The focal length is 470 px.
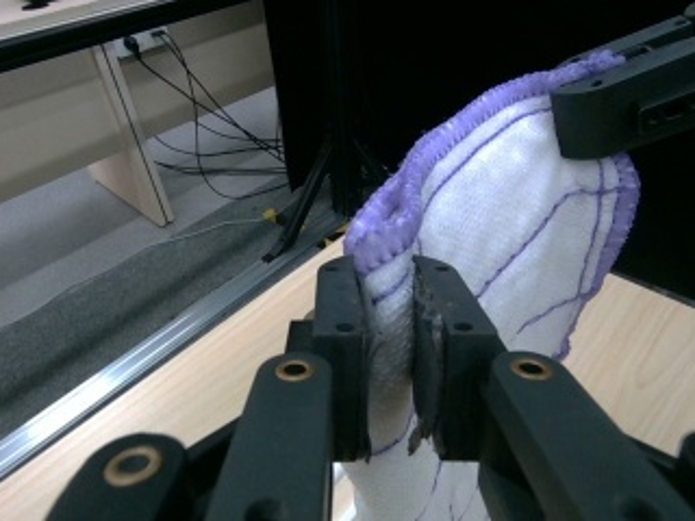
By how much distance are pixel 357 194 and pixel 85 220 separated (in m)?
1.03

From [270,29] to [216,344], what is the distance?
3.451 feet

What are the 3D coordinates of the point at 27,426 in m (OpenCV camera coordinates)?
(-0.750, 0.389, 1.091)

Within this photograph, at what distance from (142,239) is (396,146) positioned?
93.5cm

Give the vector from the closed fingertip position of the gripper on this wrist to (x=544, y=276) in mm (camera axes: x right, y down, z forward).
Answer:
(47, -3, 21)

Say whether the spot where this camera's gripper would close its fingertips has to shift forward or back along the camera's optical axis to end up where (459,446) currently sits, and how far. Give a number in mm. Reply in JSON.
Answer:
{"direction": "back", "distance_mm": 40}

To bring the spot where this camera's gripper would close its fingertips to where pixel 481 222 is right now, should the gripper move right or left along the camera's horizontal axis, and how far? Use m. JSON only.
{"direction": "right", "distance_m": 0.025}

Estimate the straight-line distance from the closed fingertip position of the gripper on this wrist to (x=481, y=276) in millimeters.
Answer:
27

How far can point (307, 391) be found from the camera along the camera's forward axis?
63 millimetres

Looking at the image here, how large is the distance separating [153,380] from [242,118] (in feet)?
6.30

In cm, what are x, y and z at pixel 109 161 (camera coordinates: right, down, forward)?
(-87.0, -36.2, 171.4)

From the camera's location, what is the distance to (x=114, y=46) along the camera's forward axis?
51.56 inches

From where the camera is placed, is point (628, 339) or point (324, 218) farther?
point (324, 218)

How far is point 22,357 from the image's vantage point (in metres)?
1.28

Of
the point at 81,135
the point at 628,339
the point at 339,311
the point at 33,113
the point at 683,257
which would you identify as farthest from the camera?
the point at 81,135

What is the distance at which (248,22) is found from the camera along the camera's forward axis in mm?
1595

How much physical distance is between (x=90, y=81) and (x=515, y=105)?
1.52m

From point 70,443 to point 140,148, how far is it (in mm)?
1293

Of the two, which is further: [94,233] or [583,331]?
[94,233]

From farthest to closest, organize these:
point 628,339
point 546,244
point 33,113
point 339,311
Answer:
point 33,113
point 628,339
point 546,244
point 339,311

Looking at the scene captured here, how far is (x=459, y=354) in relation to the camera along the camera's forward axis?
0.238 feet

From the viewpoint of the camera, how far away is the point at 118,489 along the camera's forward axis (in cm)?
5.2

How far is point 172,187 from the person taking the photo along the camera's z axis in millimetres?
1894

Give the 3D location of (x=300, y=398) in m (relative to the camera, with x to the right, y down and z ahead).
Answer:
(-0.006, 0.018, 0.062)

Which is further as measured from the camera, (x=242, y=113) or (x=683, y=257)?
(x=242, y=113)

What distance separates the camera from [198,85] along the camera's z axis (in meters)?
1.55

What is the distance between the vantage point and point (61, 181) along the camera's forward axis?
1990 mm
